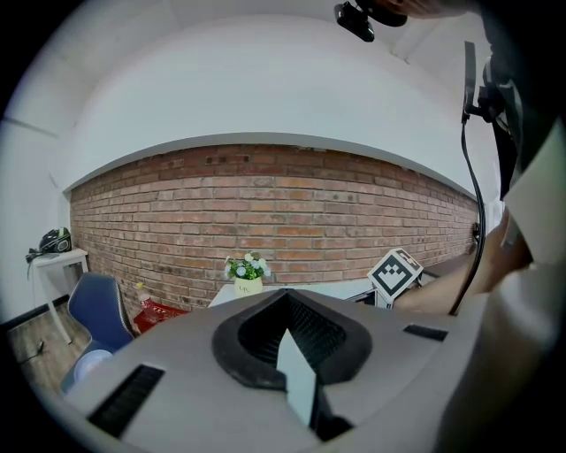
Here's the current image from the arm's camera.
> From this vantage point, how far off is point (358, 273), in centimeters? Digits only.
66.0
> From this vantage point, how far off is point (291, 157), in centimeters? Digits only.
60.4
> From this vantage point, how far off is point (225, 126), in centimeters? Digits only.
44.2
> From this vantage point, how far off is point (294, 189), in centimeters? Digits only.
61.5
